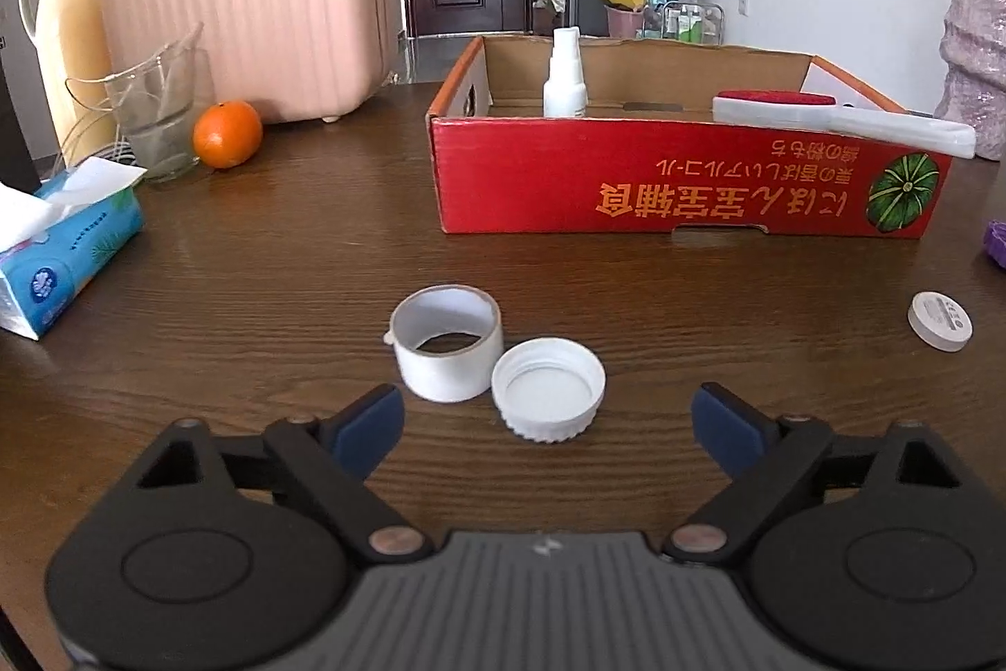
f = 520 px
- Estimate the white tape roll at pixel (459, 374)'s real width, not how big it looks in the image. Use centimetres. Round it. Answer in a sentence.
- The true width of the white tape roll at pixel (459, 374) is 4 cm.
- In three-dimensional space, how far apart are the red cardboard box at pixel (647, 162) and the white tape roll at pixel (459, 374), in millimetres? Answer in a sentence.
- The white tape roll at pixel (459, 374) lies at a distance from the red cardboard box at pixel (647, 162) of about 145 mm.
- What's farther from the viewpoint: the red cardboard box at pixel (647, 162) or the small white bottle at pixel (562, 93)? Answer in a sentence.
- Between the red cardboard box at pixel (647, 162) and the small white bottle at pixel (562, 93), the more distant from the lens is the small white bottle.
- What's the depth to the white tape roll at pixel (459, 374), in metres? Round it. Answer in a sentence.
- The white tape roll at pixel (459, 374) sits 0.19 m from the camera.
